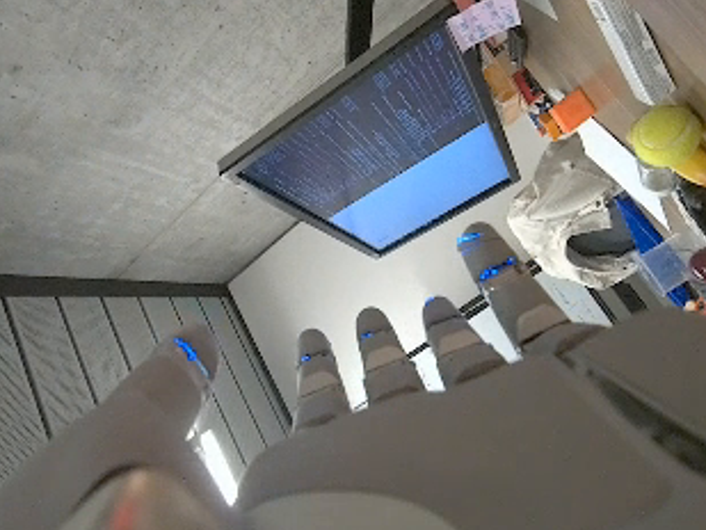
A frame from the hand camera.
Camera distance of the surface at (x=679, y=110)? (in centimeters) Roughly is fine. Maybe 61 cm.
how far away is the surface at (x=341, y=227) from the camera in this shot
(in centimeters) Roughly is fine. It's about 101 cm away.
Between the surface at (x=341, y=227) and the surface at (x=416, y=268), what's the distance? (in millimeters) About 1456 mm apart.
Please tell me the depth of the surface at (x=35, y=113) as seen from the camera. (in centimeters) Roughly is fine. Maybe 113 cm.
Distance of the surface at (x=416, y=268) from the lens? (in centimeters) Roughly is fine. That's 243 cm.
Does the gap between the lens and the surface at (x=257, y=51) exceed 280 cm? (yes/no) No
